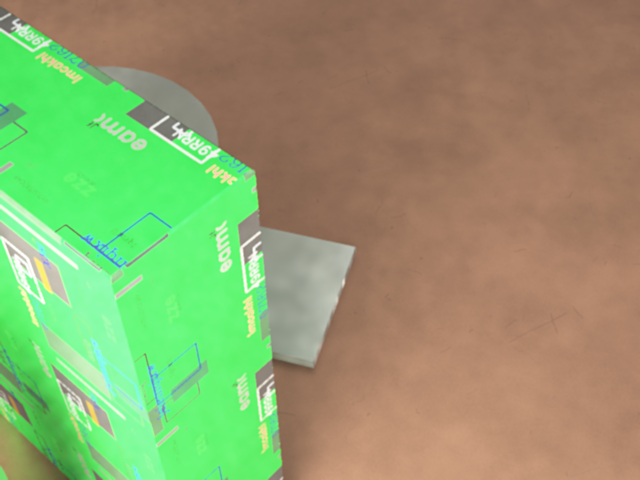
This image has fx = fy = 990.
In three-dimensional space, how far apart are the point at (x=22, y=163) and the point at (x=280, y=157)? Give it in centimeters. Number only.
35
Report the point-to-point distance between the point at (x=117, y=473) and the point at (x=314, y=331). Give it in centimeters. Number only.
16
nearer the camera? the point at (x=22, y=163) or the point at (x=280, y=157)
point at (x=22, y=163)
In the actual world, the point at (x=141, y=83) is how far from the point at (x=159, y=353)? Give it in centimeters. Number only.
39
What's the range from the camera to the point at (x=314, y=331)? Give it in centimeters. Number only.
54
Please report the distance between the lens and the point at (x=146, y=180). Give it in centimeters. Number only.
30
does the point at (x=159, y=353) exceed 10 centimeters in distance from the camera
Yes
